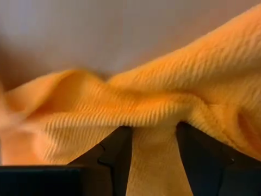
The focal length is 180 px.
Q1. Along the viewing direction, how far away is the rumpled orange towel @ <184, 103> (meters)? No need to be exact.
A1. 0.09 meters

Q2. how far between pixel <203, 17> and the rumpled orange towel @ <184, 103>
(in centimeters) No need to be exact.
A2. 4 centimeters

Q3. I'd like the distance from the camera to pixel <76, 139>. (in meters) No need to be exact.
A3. 0.11 meters

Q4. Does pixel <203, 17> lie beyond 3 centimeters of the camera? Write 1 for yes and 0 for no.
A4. 1

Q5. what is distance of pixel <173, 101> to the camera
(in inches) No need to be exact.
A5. 4 inches

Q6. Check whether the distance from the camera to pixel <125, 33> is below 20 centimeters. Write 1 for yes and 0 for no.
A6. 1

